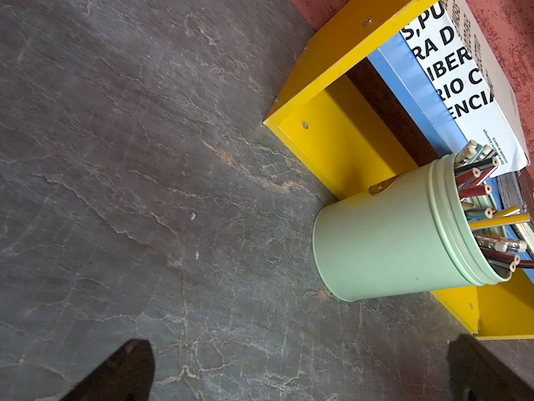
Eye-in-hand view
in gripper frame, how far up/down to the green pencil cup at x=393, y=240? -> down: 8.1 cm
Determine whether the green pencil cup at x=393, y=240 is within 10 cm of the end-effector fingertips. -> no
